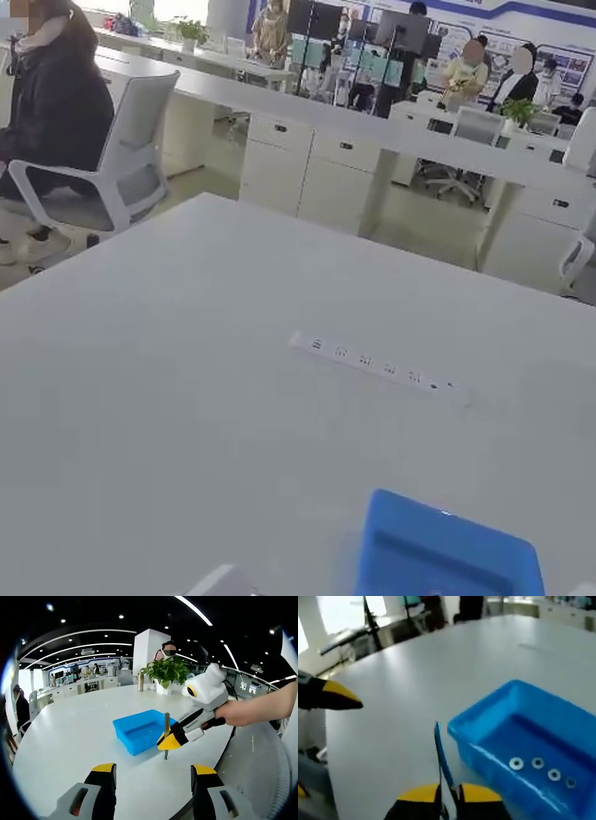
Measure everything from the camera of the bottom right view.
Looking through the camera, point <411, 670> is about 42.2 centimetres away.
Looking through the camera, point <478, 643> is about 52.3 centimetres away.
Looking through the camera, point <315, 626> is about 255.3 centimetres away.
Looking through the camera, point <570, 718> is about 15.7 centimetres away.
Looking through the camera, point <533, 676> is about 31.3 centimetres away.
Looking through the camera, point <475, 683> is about 32.4 centimetres away.
